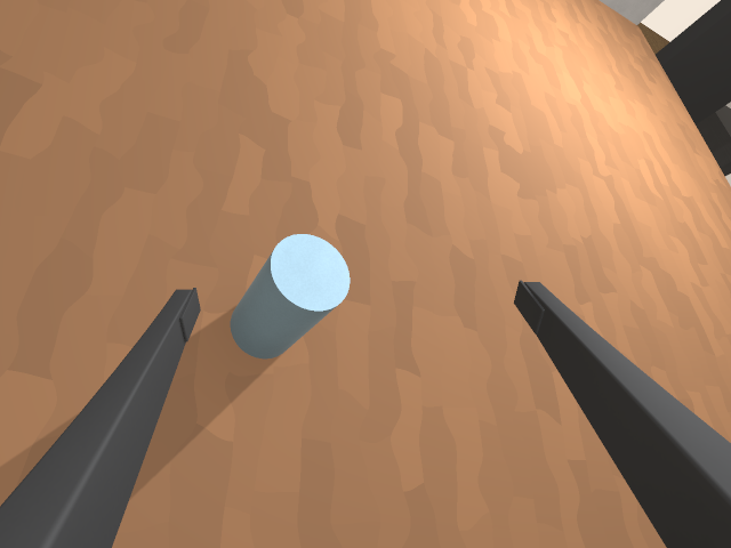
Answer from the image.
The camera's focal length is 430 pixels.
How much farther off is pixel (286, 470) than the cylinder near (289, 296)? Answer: 3.3 cm
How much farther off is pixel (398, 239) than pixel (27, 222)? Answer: 11.1 cm
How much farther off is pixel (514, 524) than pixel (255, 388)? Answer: 3.8 cm
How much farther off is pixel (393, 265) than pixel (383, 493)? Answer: 7.1 cm
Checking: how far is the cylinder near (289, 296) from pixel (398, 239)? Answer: 14.6 cm
